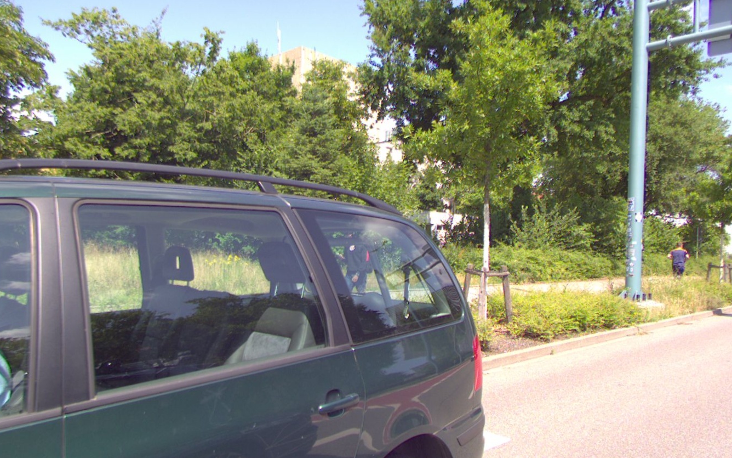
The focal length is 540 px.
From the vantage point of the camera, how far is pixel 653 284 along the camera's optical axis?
1528 centimetres

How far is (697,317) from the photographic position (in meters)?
13.6

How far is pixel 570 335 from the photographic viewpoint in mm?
9661

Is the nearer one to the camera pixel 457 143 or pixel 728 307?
pixel 457 143

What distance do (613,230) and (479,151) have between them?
20.9 metres

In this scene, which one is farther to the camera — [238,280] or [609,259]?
[609,259]

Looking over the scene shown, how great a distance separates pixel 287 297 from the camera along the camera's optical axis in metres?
3.69

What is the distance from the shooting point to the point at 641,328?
36.4ft

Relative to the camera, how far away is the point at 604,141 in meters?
25.3

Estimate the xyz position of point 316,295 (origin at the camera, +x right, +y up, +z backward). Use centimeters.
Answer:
(-35, -44, -369)

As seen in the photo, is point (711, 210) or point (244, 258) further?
point (711, 210)

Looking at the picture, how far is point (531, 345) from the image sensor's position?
8.32 metres

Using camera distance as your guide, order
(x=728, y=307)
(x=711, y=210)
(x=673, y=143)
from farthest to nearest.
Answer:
(x=673, y=143)
(x=711, y=210)
(x=728, y=307)

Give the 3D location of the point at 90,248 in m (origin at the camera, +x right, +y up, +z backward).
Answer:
(-0.88, -0.06, -1.64)

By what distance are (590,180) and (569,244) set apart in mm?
14749

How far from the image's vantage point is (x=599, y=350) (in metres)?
8.84

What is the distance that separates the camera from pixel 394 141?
9.28 m

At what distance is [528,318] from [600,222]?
22.0 meters

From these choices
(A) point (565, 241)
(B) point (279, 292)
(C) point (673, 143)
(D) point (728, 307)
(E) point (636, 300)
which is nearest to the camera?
(B) point (279, 292)

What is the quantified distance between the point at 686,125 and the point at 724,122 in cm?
1823

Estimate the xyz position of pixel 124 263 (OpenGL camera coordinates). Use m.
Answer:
(-0.73, -0.10, -1.58)

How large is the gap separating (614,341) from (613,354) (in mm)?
1210

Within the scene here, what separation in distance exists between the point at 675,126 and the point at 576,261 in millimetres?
15838
